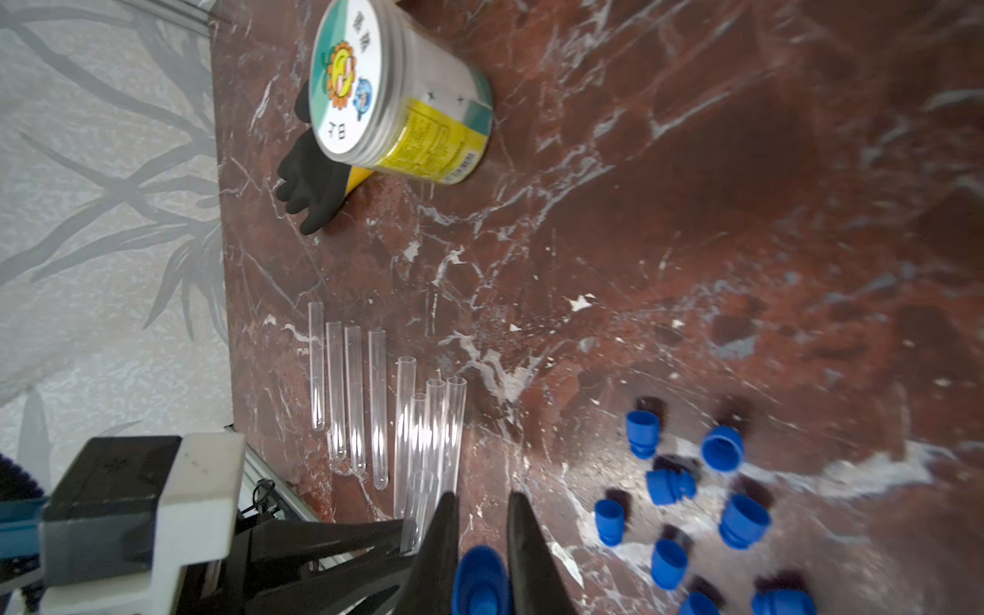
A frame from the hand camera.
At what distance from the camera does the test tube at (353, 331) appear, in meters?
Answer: approximately 0.363 m
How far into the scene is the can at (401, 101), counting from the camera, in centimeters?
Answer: approximately 18.1 cm
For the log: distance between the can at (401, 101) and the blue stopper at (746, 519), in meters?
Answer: approximately 0.245 m
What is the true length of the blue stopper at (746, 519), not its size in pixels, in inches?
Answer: approximately 0.9 in
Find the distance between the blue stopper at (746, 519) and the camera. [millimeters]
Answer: approximately 150 mm
